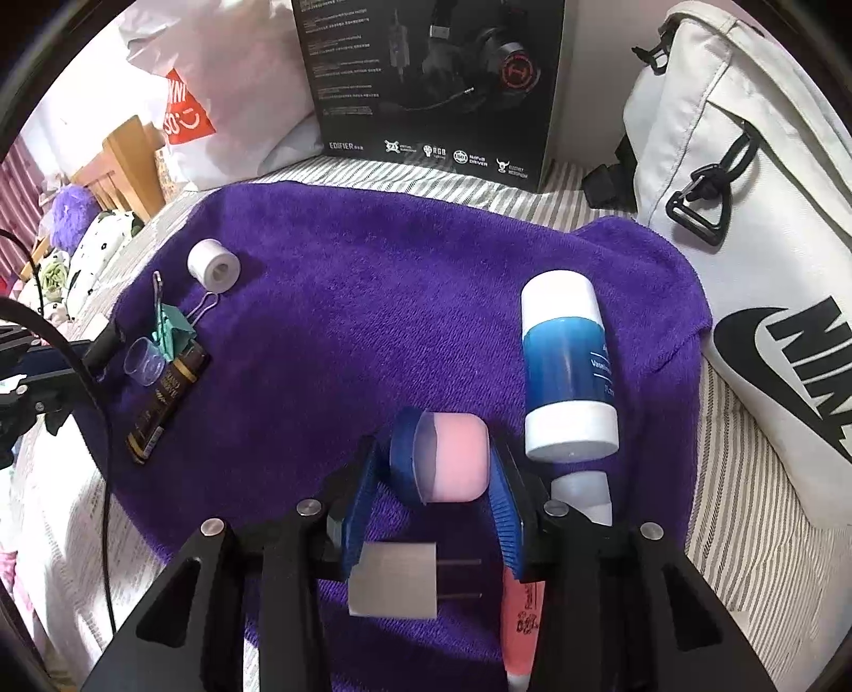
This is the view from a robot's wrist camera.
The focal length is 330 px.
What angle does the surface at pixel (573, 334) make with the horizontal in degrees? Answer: 1°
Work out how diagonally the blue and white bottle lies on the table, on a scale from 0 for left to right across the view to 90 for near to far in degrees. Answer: 84°
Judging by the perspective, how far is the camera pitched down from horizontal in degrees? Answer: 59°
